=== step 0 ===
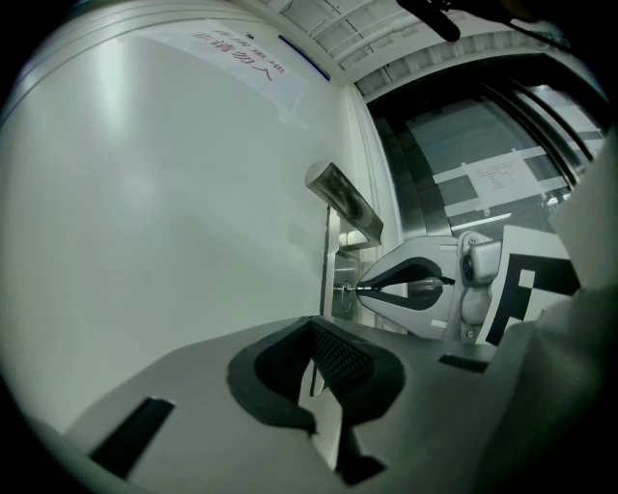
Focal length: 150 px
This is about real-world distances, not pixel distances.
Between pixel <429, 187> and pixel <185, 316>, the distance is eight hundred thirteen millimetres.
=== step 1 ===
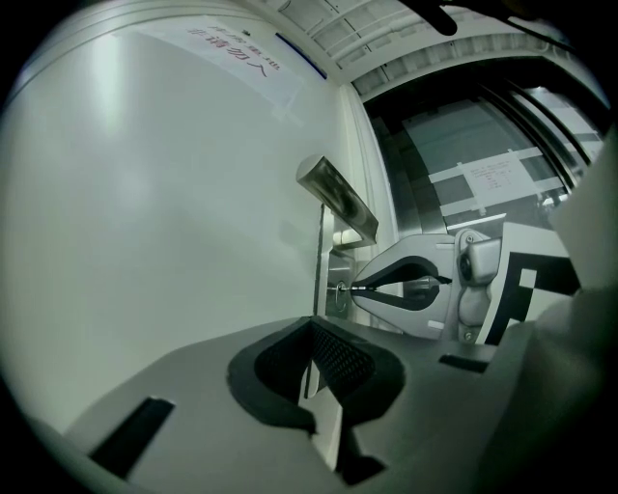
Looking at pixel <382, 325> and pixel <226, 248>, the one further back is pixel <382, 325>.
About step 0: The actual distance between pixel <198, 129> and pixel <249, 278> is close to one hundred forty-two millimetres.
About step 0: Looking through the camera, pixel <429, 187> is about five hundred twelve millimetres away.
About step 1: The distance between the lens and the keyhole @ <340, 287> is one hundred seventy-five millimetres.
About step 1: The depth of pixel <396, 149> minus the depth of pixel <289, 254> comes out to four hundred one millimetres.
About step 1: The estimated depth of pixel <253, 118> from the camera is one hundred thirty-four millimetres.
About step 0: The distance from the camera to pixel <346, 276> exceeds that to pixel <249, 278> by seventy-three millimetres.
